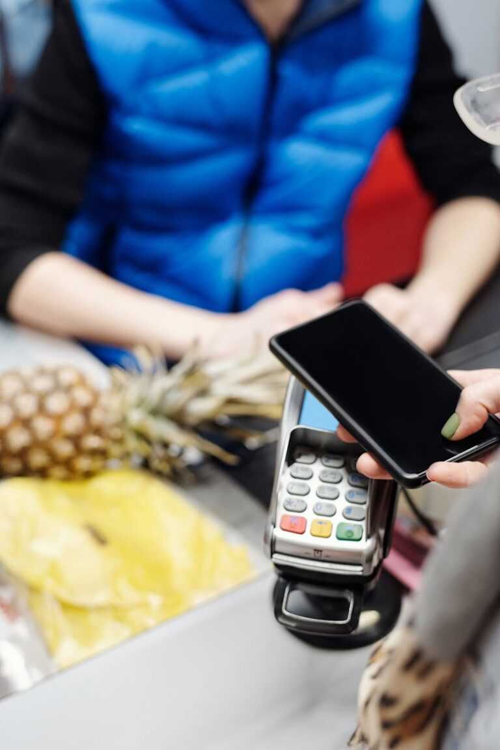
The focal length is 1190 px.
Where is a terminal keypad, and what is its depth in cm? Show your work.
Position in the image: (323, 498)
Endpoints: (296, 448), (347, 544)
Size in pixels = √((347 − 296)² + (544 − 448)²) = 109 px
Real size ≈ 7.6 cm
Distance from the camera = focal length × real size ÷ size in pixels = 1190 × 7.6 ÷ 109 = 83.0 cm
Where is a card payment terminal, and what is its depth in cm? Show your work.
Position in the image: (328, 530)
Endpoints: (292, 377), (344, 647)
Size in pixels = √((344 − 292)² + (647 − 377)²) = 275 px
Real size ≈ 19.3 cm
Distance from the camera = focal length × real size ÷ size in pixels = 1190 × 19.3 ÷ 275 = 83.5 cm
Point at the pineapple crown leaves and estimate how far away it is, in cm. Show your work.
Position in the image: (194, 401)
Endpoints: (114, 410), (286, 386)
Size in pixels = √((286 − 114)² + (410 − 386)²) = 174 px
Real size ≈ 16.1 cm
Distance from the camera = focal length × real size ÷ size in pixels = 1190 × 16.1 ÷ 174 = 110.1 cm
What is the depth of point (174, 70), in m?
1.328
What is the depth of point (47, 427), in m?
1.053
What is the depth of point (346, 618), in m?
0.835
